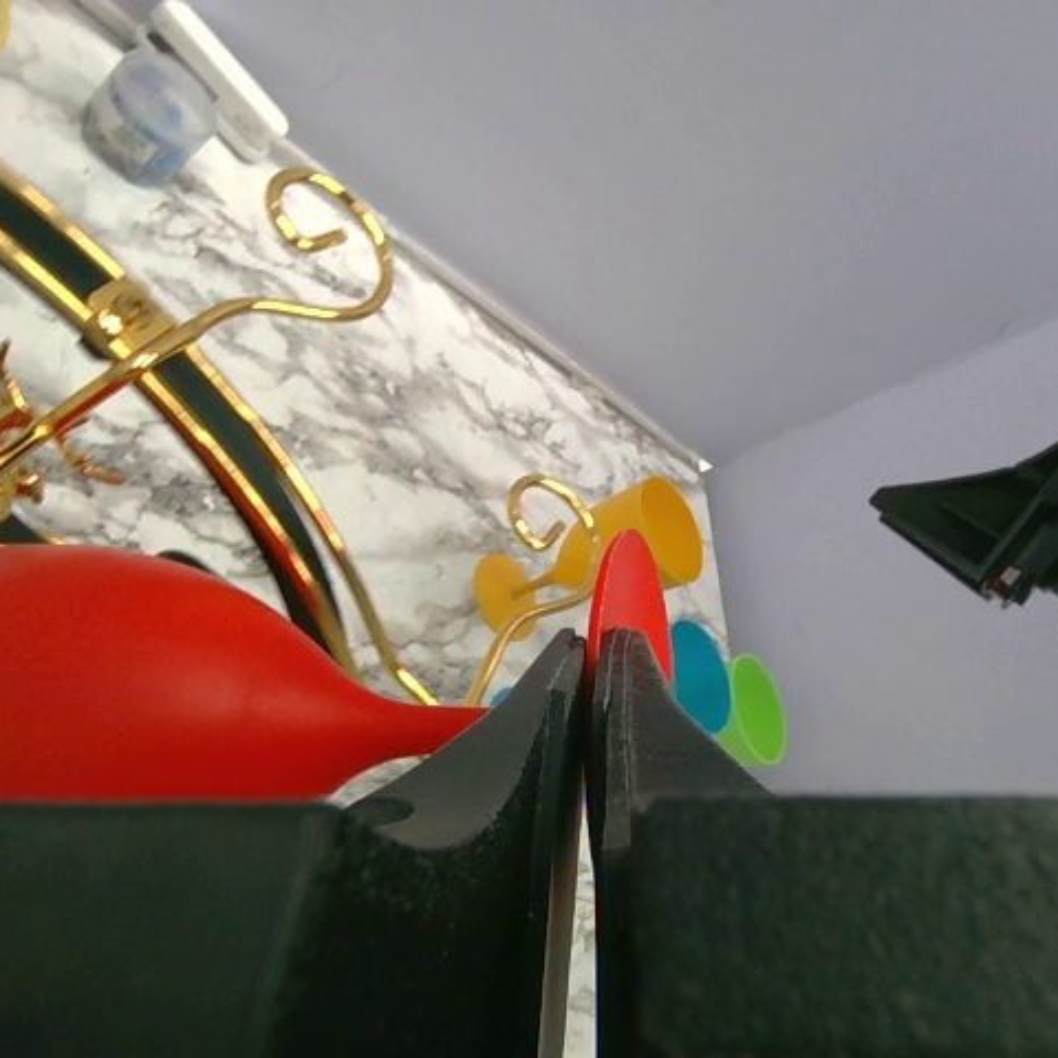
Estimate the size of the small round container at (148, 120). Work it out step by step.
Real span ≈ 7.5 cm
Opposite edges: (104, 159), (190, 74)
Span in pixels = √((190 - 104)² + (159 - 74)²) = 121 px
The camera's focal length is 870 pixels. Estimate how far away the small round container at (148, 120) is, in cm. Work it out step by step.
Depth = focal length · real span / span in pixels = 870 · 7.5 / 121 = 53.9 cm
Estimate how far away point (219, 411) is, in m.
0.190
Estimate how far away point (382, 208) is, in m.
0.738
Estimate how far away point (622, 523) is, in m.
0.610
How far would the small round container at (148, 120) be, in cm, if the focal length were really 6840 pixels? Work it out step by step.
Depth = focal length · real span / span in pixels = 6840 · 7.5 / 121 = 424.0 cm
